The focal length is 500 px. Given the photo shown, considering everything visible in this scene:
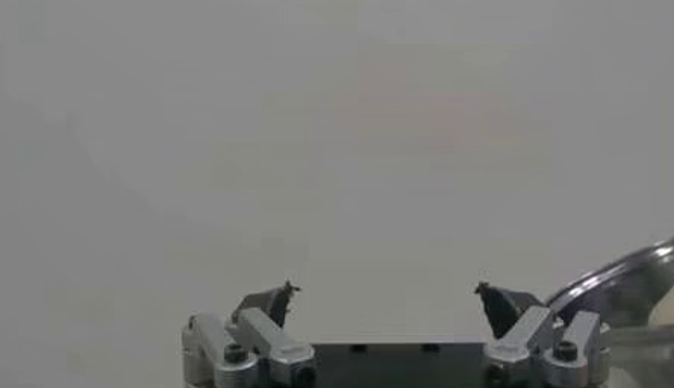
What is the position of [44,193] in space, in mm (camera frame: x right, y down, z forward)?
(-338, -1, 589)

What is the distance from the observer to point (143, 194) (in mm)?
601

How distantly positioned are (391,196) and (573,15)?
14.10 inches

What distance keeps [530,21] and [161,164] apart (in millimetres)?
514

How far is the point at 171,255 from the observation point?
1.977ft

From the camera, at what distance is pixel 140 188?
600 millimetres

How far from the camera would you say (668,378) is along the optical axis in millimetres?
241

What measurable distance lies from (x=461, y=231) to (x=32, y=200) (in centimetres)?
51.1

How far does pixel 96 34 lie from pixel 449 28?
0.437 meters

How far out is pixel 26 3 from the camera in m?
0.587

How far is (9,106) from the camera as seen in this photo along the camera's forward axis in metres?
0.584

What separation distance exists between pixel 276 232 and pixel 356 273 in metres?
0.110

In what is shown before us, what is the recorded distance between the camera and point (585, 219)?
2.087ft

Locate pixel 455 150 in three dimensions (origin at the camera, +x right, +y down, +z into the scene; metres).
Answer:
(0.152, -0.056, 0.634)

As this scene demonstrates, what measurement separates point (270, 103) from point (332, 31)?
4.84 inches

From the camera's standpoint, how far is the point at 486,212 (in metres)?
0.630

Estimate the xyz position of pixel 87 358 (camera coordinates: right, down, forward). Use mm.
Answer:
(-288, 189, 590)

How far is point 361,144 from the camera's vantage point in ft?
2.051
